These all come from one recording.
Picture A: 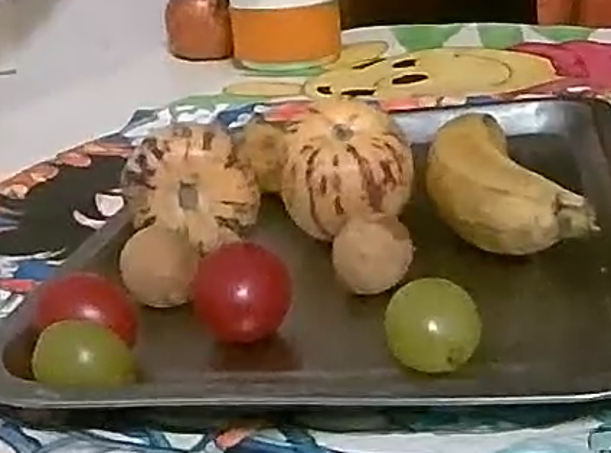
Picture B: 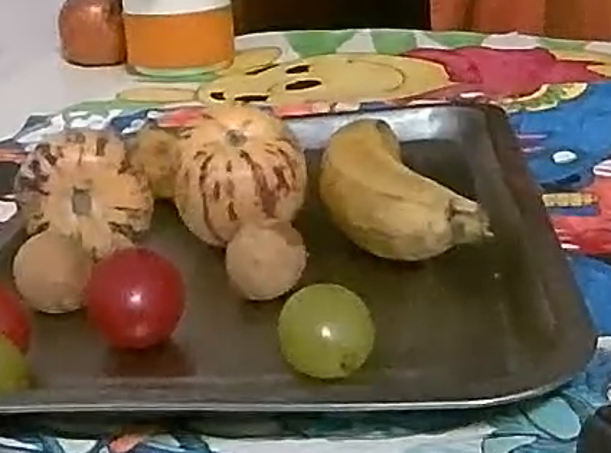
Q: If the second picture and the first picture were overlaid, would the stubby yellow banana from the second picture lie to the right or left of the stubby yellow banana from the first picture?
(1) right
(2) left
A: (2)
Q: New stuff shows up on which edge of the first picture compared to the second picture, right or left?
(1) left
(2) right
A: (1)
